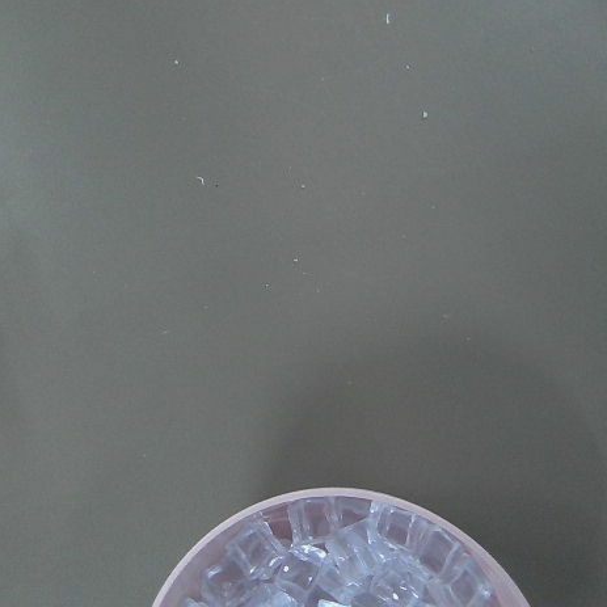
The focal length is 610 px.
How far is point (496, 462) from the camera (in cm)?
37.1
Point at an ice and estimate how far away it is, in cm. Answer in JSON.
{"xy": [256, 548], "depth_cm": 32.3}
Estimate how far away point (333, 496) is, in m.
0.288
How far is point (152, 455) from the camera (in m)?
0.393
